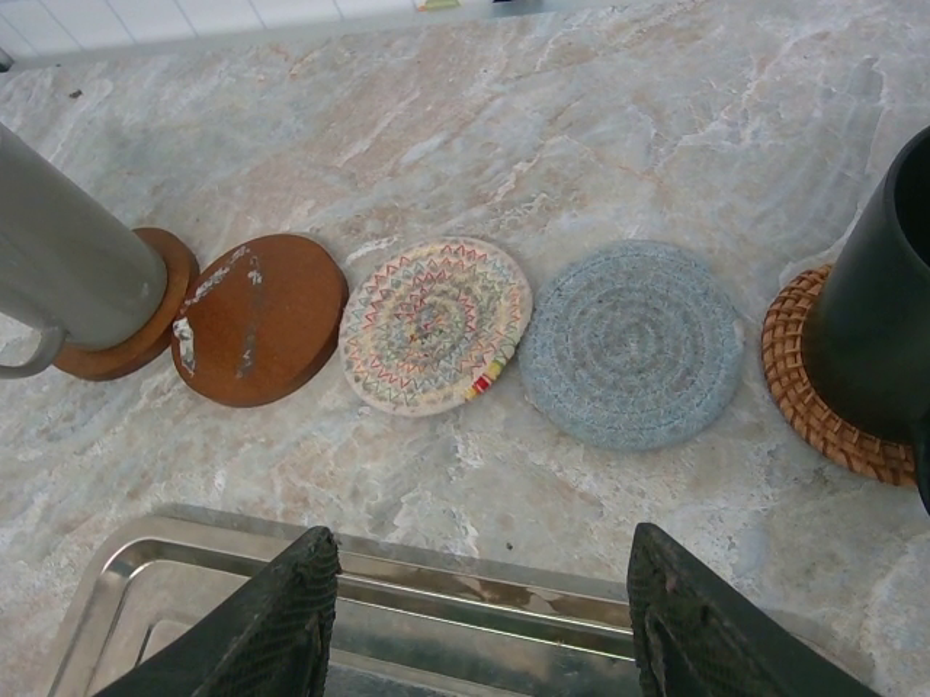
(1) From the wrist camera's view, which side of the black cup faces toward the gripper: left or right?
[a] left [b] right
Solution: a
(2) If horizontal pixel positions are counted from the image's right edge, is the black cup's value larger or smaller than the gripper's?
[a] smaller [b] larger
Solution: a
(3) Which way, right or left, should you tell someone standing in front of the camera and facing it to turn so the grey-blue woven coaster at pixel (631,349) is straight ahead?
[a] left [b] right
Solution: a
